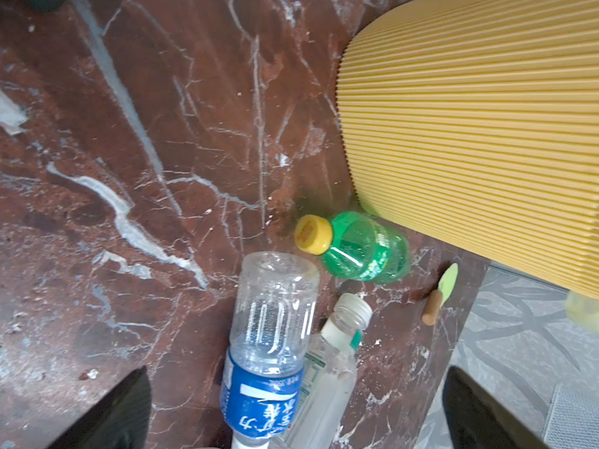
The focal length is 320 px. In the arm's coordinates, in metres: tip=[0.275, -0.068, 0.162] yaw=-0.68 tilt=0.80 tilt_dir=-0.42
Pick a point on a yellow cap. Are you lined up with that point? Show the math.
Yellow cap: at (314, 229)
Where the gripper would land, going straight down: (121, 244)
Gap right in the picture ≈ 0.132 m
Gap up in the picture ≈ -0.014 m, after correcting for the viewing angle (in raw pixels, the point is above the landing spot)
Picture right, in the arm's axes = (cos(yaw), sin(yaw)) = (cos(-0.68), sin(-0.68)) = (0.778, -0.629)
Picture up, in the arm's axes = (-sin(yaw), cos(yaw)) = (0.629, 0.778)
Move = gap right × picture right + gap up × picture up = 0.132 × (0.778, -0.629) + (-0.014) × (0.629, 0.778) = (0.094, -0.094) m
New position = tip + move = (0.275, -0.068) + (0.094, -0.094) = (0.369, -0.162) m
Length of the move = √(0.094² + (-0.094)²) = 0.133 m
Lined up (within 0.02 m)? 0.133 ≥ 0.02, so no
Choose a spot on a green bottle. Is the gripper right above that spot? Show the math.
Green bottle: at (364, 251)
Where the gripper would land, going straight down: (121, 244)
Gap right in the picture ≈ 0.177 m
Gap up in the picture ≈ -0.039 m
Picture right, in the arm's axes = (cos(yaw), sin(yaw)) = (cos(-0.68), sin(-0.68)) = (0.778, -0.629)
Picture up, in the arm's axes = (-sin(yaw), cos(yaw)) = (0.629, 0.778)
Move = gap right × picture right + gap up × picture up = 0.177 × (0.778, -0.629) + (-0.039) × (0.629, 0.778) = (0.113, -0.142) m
New position = tip + move = (0.275, -0.068) + (0.113, -0.142) = (0.388, -0.210) m
Length of the move = √(0.113² + (-0.142)²) = 0.181 m
Lined up (within 0.02 m)? 0.181 ≥ 0.02, so no
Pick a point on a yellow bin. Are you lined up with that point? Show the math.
Yellow bin: at (542, 97)
Where the gripper would land, going straight down: (121, 244)
Gap right in the picture ≈ 0.185 m
Gap up in the picture ≈ 0.081 m
Picture right, in the arm's axes = (cos(yaw), sin(yaw)) = (cos(-0.68), sin(-0.68)) = (0.778, -0.629)
Picture up, in the arm's axes = (-sin(yaw), cos(yaw)) = (0.629, 0.778)
Move = gap right × picture right + gap up × picture up = 0.185 × (0.778, -0.629) + 0.081 × (0.629, 0.778) = (0.195, -0.053) m
New position = tip + move = (0.275, -0.068) + (0.195, -0.053) = (0.470, -0.121) m
Length of the move = √(0.195² + (-0.053)²) = 0.202 m
Lined up (within 0.02 m)? 0.202 ≥ 0.02, so no
